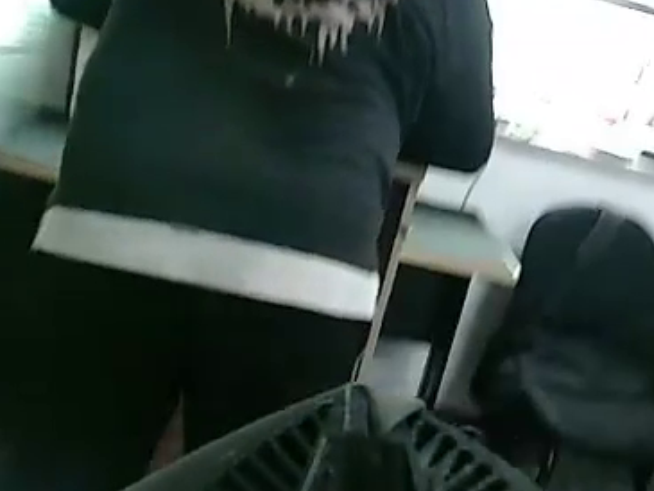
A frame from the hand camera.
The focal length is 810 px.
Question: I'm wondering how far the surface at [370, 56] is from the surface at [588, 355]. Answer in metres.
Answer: 1.43 m.

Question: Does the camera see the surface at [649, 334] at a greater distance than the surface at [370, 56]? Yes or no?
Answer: Yes.

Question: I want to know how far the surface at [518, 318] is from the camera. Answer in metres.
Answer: 2.25 m.

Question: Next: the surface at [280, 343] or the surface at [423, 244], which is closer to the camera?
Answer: The surface at [280, 343].

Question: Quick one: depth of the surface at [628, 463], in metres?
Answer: 1.90 m.

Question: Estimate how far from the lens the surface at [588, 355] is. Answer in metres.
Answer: 2.14 m.

